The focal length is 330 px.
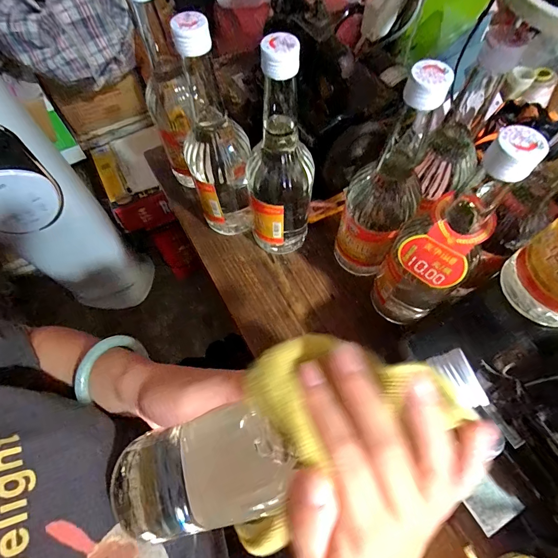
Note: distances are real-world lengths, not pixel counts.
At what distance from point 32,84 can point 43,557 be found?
1.03 m

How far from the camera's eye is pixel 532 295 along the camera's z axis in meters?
0.28

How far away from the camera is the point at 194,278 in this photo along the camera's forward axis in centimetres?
126.7

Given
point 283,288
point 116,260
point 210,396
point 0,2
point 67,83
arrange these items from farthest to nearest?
point 116,260, point 67,83, point 0,2, point 283,288, point 210,396

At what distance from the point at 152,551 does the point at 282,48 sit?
1.218 feet

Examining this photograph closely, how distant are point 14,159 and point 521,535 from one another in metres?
0.98

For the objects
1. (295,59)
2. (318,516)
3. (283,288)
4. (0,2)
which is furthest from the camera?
(0,2)

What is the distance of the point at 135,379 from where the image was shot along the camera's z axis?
261mm

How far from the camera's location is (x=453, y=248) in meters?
0.27

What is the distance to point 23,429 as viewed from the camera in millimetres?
232

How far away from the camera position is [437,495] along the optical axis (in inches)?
6.71

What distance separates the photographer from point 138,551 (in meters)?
0.23

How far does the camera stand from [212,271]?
43.9cm

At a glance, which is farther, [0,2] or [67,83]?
[67,83]

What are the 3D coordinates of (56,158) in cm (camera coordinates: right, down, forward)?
(-60.0, -32.6, 90.2)

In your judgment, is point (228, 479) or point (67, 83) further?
point (67, 83)

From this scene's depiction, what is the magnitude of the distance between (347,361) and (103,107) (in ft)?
3.65

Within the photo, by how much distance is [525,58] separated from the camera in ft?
1.42

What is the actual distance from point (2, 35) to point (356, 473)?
3.113 ft

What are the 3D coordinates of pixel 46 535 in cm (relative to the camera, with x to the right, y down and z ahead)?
(-14.4, 15.9, 20.8)

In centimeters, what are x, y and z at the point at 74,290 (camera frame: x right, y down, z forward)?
(-71.2, 4.1, 116.8)

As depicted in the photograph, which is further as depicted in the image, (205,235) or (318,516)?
(205,235)

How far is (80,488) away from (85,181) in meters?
0.98
